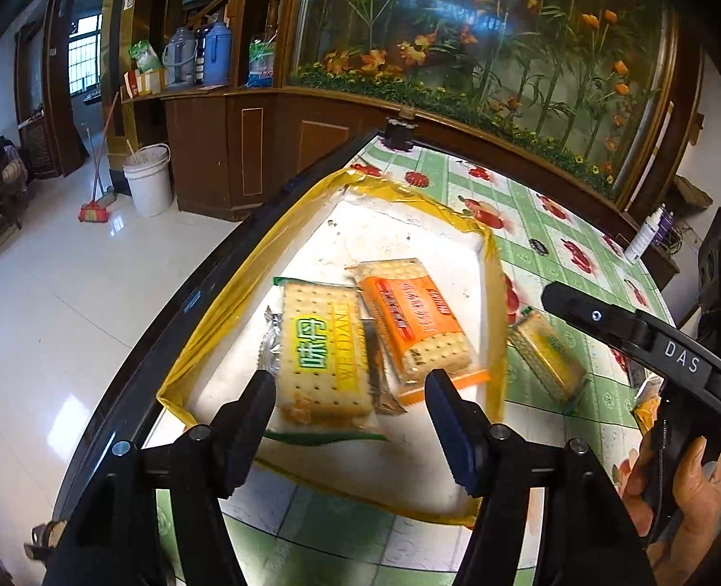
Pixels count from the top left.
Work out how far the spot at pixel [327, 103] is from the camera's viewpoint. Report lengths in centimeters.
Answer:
Roughly 107.8 centimeters from the viewpoint.
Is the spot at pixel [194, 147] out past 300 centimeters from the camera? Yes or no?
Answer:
No.
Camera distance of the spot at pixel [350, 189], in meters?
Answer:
0.315 meters or so.
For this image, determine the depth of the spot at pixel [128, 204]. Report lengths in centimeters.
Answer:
Close to 144.8 centimeters.
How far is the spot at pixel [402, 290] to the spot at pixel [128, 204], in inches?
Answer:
I'd say 83.5 inches.
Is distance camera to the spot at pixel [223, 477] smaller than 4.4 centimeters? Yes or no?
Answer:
No.
